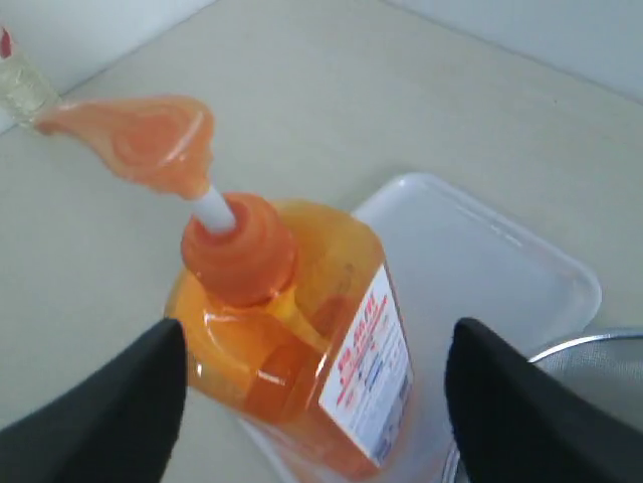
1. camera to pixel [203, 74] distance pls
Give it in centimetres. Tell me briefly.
Estimated at 64.6 cm.
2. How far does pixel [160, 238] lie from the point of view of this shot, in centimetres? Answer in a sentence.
Its depth is about 48.2 cm.
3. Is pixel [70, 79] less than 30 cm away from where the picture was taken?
No.
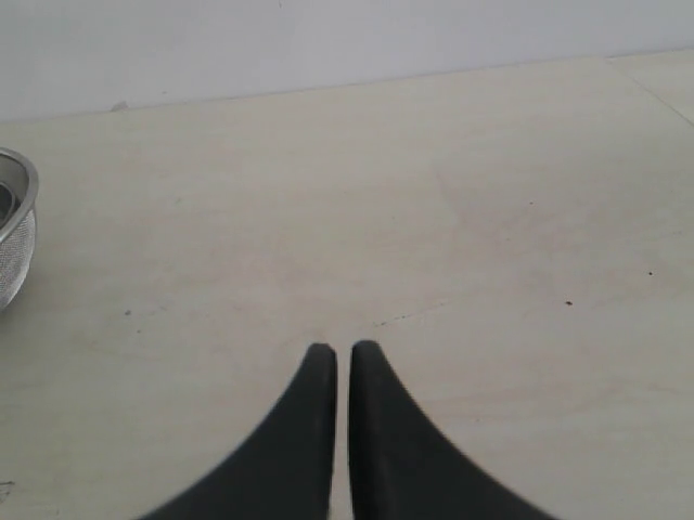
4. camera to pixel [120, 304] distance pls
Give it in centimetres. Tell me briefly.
Estimated at 37.4 cm.
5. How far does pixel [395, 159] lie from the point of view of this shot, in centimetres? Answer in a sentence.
Its depth is about 51.0 cm.
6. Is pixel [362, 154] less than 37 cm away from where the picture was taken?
No.
